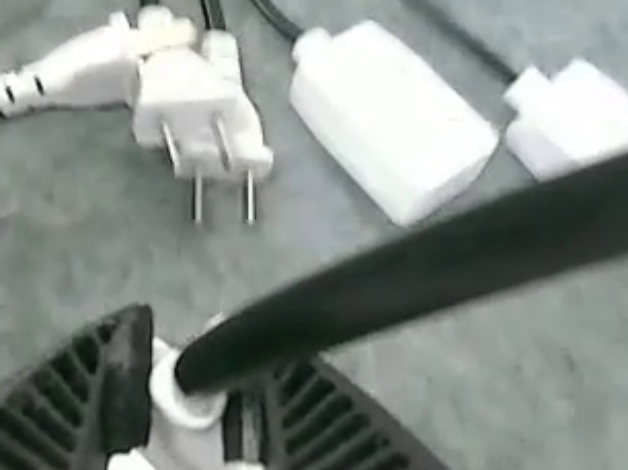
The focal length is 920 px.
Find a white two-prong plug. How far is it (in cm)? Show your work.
Location: (198, 113)
Edge pixels: (162, 149), (260, 117)
Span in pixels = √((260 - 162)² + (149 - 117)²) = 103 px
Actual span ≈ 2.6 cm
Depth = focal length × actual span / span in pixels = 920 × 2.6 / 103 = 23.2 cm
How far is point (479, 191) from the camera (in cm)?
25.3
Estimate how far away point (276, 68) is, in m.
0.251
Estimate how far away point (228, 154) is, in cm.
22.0
